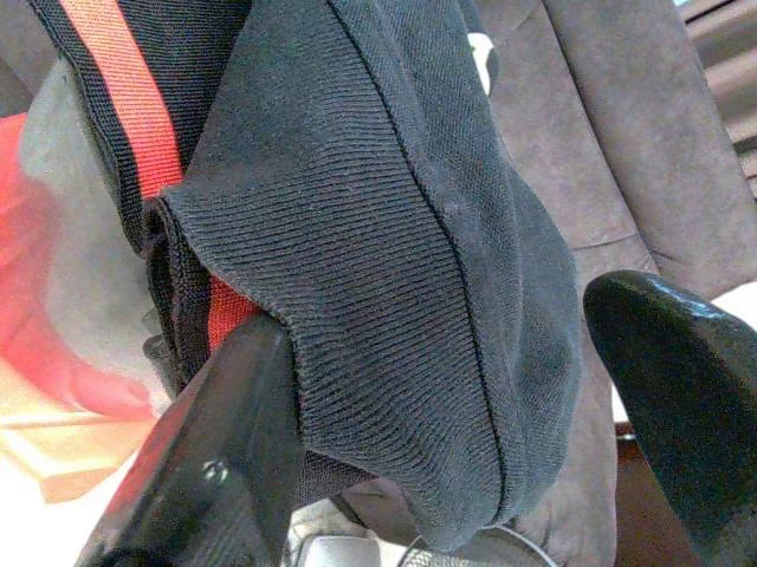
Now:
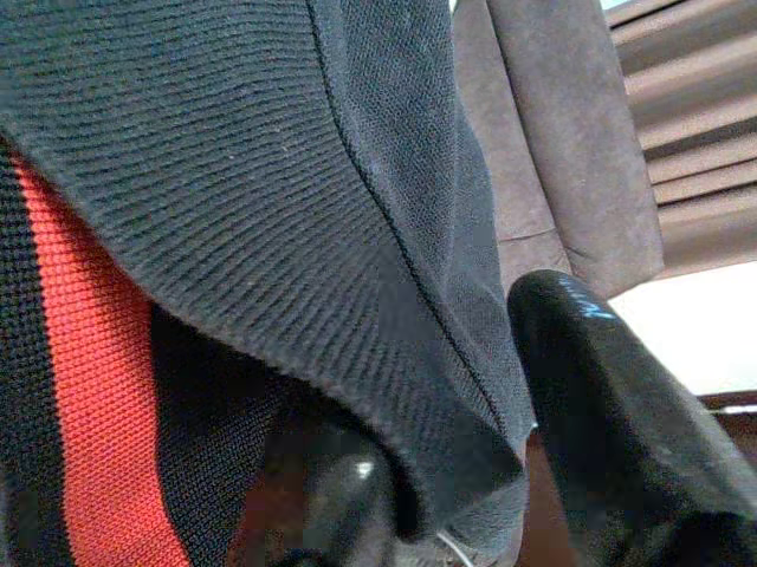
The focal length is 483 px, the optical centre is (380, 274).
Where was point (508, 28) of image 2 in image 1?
[572, 42]
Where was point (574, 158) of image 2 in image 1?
[653, 161]
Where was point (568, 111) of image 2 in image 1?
[642, 114]
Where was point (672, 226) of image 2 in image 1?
out of view
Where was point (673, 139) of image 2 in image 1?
out of view
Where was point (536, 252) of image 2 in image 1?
[619, 258]
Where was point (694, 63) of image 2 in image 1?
out of view
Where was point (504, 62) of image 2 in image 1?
[570, 74]
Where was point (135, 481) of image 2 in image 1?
hidden
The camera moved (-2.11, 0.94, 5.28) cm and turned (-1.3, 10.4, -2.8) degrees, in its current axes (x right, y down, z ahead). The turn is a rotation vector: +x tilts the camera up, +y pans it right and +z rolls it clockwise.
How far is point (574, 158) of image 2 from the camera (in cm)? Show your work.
Same point in image 1: (653, 161)
Lens distortion: small
With the camera's turn undone = (653, 161) rotated by (1.3, -10.4, 2.8) degrees = (553, 169)
Shift in x = 553 − 574 = -21 px
Pixels from centre = 553 − 380 = 173 px
Depth = (focal length × move right − pixels from centre × move ahead) / shift = (483 × (-2.11) − 173 × 5.28) / (-21) = (-1019.13 − 913.44) / (-21) = -1932.57 / (-21) = 92.0 cm
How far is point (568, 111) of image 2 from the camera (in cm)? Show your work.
Same point in image 1: (642, 114)
Lens distortion: small
With the camera's turn undone = (642, 114) rotated by (1.3, -10.4, 2.8) degrees = (546, 125)
Shift in x = 546 − 568 = -22 px
Pixels from centre = 546 − 380 = 166 px
Depth = (focal length × move right − pixels from centre × move ahead) / shift = (483 × (-2.11) − 166 × 5.28) / (-22) = (-1019.13 − 876.48) / (-22) = -1895.61 / (-22) = 86.2 cm
